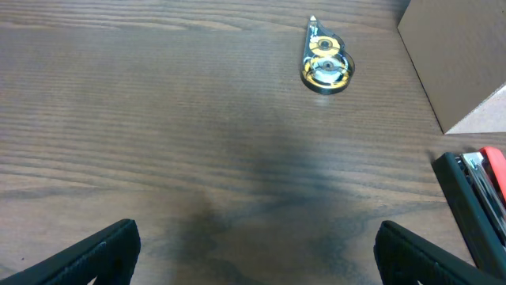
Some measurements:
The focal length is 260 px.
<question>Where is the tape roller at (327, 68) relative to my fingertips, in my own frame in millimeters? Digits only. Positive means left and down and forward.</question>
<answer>[-65, -31, 164]</answer>
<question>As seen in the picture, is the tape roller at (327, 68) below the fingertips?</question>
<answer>no</answer>
